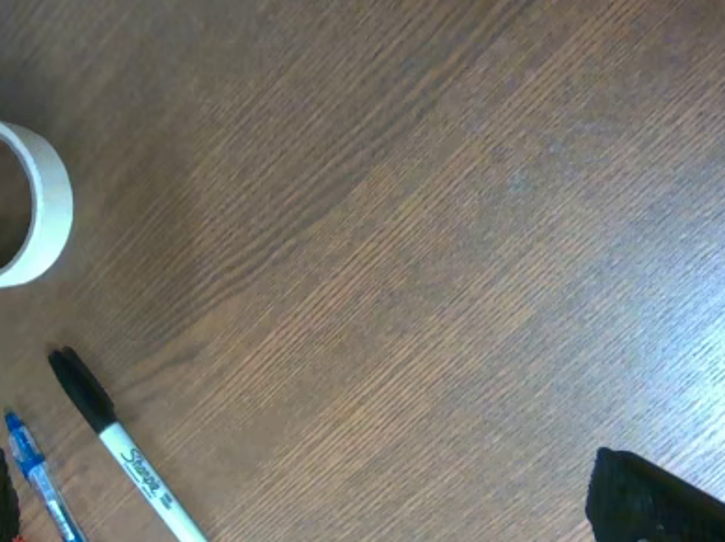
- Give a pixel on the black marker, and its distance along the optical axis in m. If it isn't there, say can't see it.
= (131, 455), 0.316 m
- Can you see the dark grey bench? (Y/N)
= N
